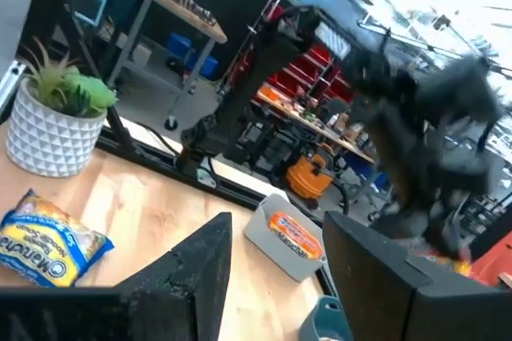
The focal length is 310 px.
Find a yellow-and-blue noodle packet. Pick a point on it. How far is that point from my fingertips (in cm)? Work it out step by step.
Where the fingertips would meet: at (277, 222), depth ≈ 10.9 cm
Yellow-and-blue noodle packet: at (41, 243), depth ≈ 37.2 cm
Ahead = object depth - fingertip depth = 37.2 - 10.9 = 26.3 cm
Right of the fingertips ≈ -25.8 cm
Down from the fingertips ≈ 7.1 cm
Straight-line distance = √(ahead² + right² + down²) = √(26.3² + (-25.8)² + 7.1²) = 37.5 cm
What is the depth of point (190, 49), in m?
3.503
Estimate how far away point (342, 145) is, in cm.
351.2
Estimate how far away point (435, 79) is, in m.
0.335
